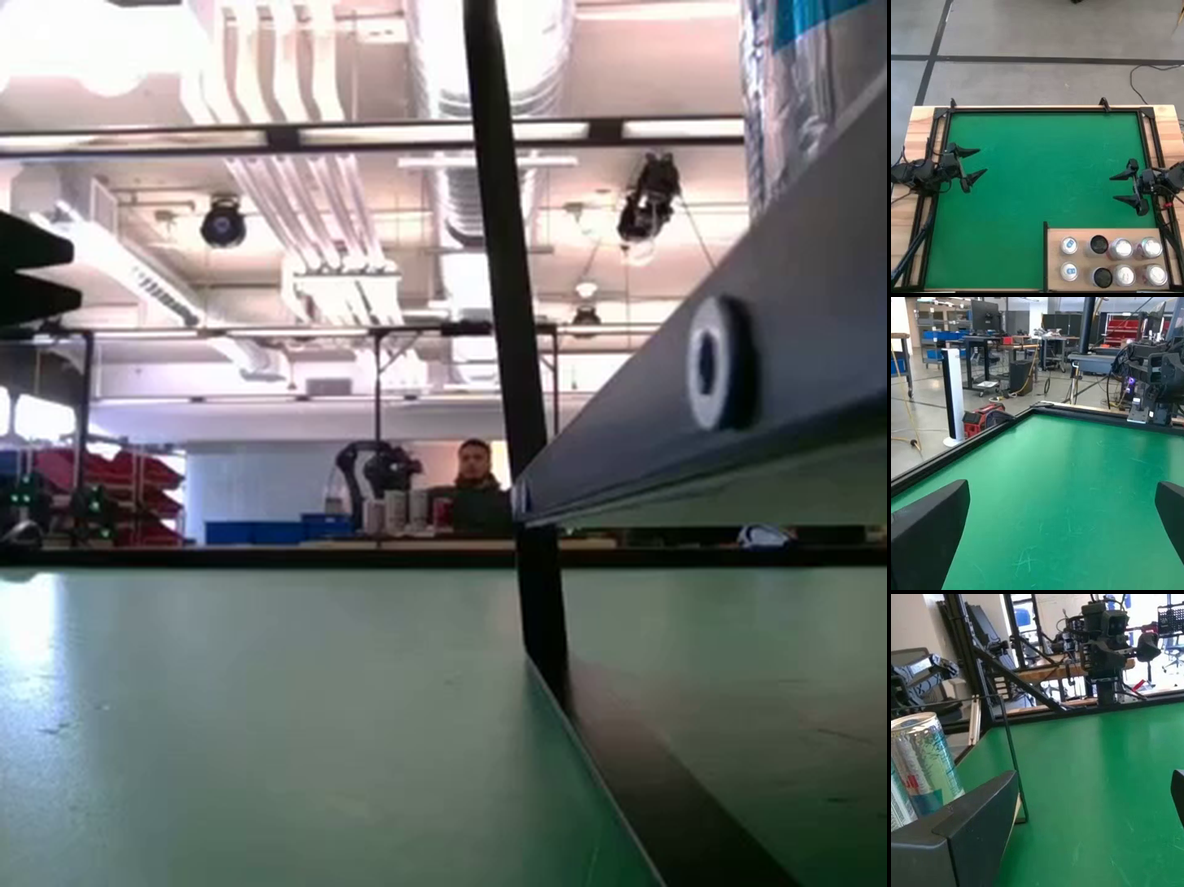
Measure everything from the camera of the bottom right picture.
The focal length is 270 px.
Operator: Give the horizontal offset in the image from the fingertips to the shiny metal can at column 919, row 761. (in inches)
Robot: left by 6.9
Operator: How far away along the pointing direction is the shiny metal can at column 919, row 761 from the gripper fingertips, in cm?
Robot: 15.5
